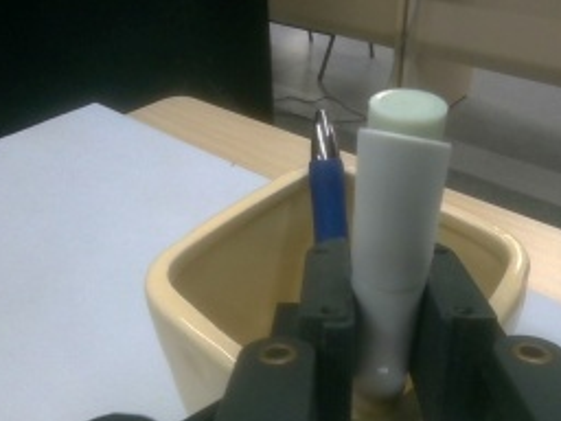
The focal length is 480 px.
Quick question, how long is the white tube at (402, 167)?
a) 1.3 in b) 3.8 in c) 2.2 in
c) 2.2 in
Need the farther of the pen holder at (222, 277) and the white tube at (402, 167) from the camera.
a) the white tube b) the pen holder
b) the pen holder
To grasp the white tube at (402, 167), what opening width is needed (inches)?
0.5 in.
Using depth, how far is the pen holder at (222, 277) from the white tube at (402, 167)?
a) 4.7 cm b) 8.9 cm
b) 8.9 cm
